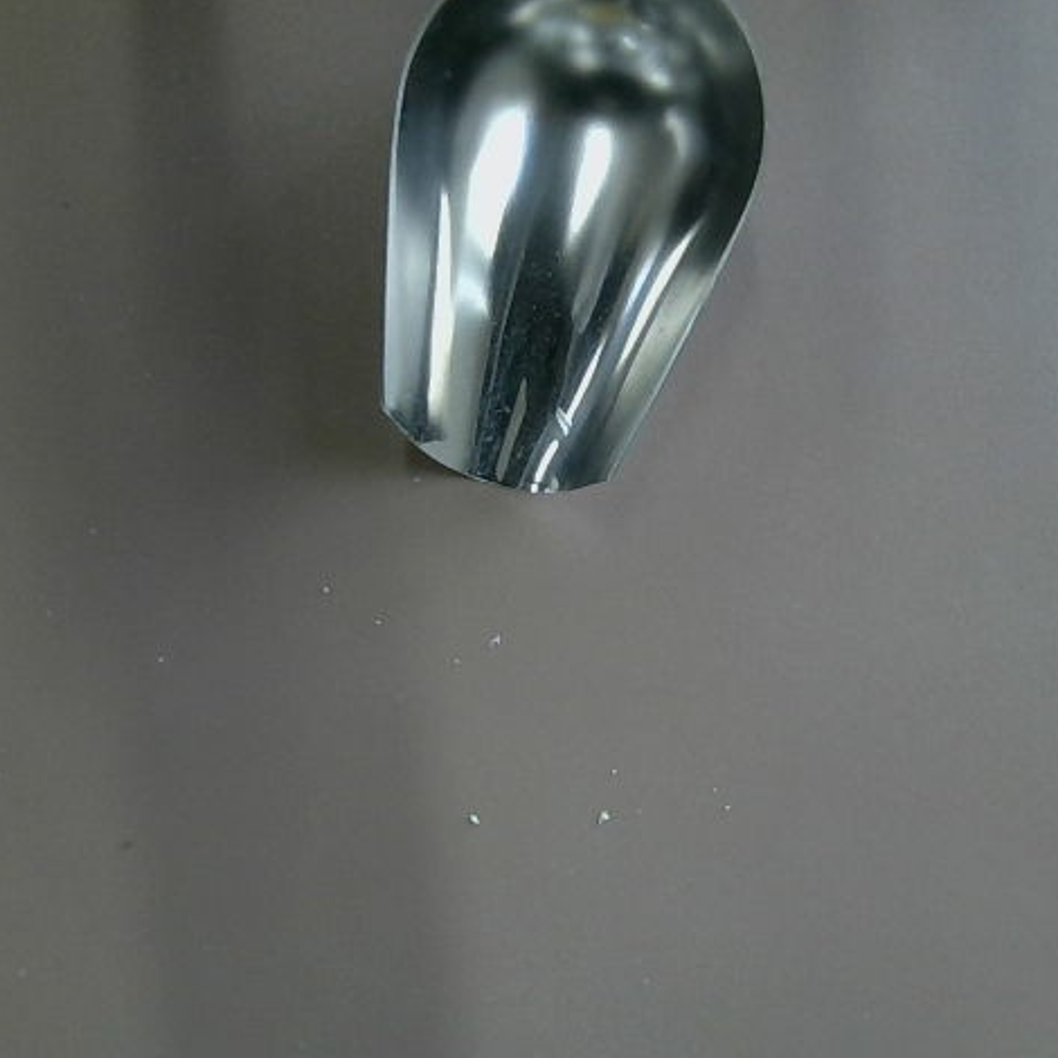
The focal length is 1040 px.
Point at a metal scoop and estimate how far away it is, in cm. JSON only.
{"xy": [579, 140], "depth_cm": 29.1}
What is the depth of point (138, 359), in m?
0.311
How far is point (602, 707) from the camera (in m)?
0.318
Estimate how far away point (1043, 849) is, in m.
0.322
